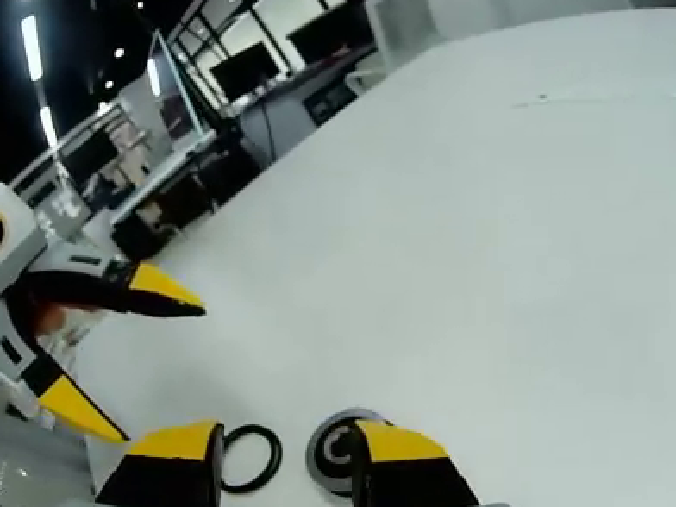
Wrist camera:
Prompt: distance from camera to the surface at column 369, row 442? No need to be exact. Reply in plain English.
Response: Somewhere near 4 inches.

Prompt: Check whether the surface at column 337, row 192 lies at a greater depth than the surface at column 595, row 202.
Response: Yes.

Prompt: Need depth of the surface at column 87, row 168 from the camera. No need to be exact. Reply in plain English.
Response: The surface at column 87, row 168 sits about 106 inches away.

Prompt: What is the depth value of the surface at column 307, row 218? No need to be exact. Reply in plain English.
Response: About 16 inches from the camera.

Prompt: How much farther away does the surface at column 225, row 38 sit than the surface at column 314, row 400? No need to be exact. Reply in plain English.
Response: Roughly 139 inches farther from the camera.

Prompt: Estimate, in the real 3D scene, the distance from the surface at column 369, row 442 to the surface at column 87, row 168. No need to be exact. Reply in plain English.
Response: Roughly 140 inches.

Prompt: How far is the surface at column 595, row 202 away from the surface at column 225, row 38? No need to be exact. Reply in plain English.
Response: It's about 183 inches.

